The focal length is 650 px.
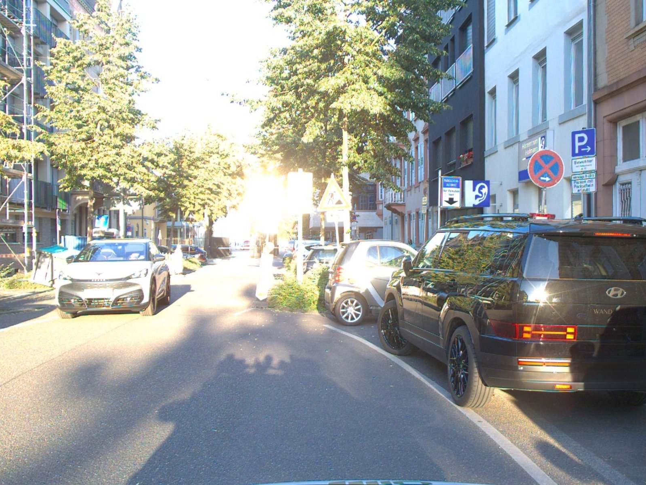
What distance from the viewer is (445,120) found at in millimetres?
27400

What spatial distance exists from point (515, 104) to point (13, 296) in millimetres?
16622

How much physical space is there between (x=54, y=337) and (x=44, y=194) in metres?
27.4

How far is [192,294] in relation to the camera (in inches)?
777

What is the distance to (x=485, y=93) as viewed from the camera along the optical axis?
22446 millimetres

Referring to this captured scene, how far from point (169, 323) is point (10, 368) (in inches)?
169

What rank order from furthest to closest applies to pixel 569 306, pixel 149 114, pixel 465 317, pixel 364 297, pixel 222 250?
1. pixel 222 250
2. pixel 149 114
3. pixel 364 297
4. pixel 465 317
5. pixel 569 306

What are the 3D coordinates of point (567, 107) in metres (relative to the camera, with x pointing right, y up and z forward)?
(6.02, 3.17, 15.85)

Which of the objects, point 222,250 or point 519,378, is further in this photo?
point 222,250

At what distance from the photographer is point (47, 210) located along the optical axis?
116ft

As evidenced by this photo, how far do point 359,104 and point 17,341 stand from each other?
9.09 metres

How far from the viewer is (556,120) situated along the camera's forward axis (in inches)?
644

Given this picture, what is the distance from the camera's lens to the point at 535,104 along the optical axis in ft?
59.0

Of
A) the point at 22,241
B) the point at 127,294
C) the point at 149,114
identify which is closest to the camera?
the point at 127,294

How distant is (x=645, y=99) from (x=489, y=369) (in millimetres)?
8773

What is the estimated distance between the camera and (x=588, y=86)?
14443mm

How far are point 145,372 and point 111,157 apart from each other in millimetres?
17796

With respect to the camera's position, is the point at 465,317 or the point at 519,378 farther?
the point at 465,317

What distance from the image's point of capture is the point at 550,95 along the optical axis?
54.9 feet

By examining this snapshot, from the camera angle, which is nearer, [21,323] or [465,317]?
[465,317]

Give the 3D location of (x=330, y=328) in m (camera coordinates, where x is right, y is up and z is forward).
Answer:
(0.14, -1.47, 11.64)

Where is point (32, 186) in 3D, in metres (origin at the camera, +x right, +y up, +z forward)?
(-15.15, 2.78, 34.63)

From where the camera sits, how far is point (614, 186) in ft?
45.2
